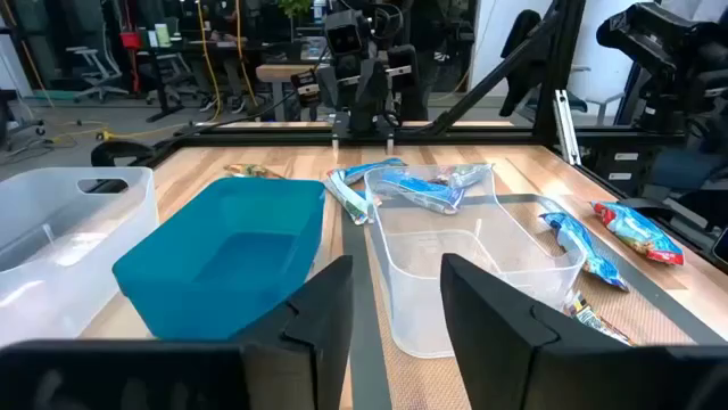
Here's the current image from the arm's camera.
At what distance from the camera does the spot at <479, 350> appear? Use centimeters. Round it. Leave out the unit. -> 8
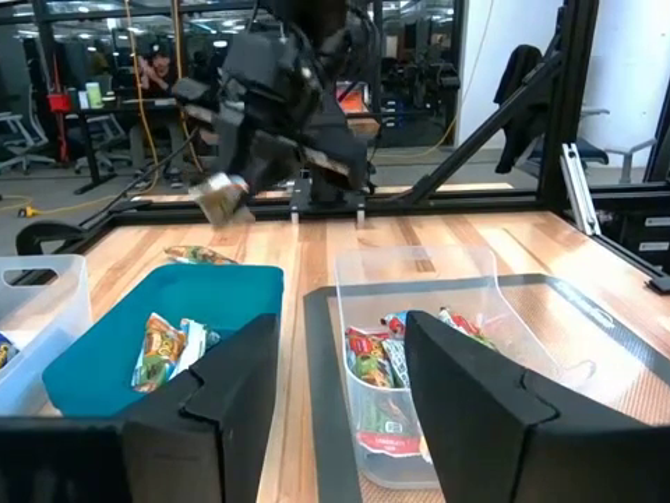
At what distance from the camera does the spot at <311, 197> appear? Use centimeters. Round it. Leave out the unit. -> 78
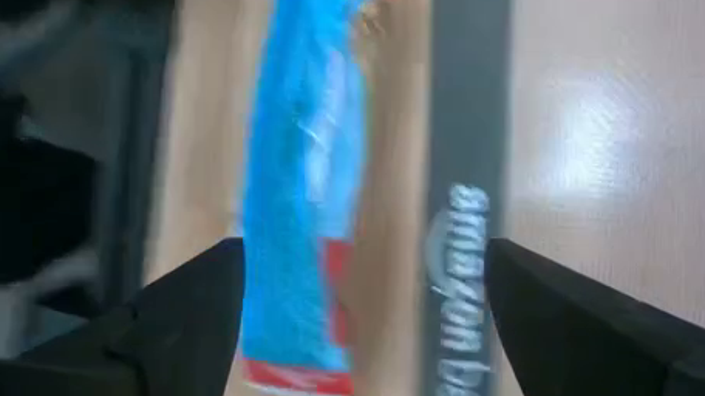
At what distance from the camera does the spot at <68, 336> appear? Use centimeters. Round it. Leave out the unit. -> 6
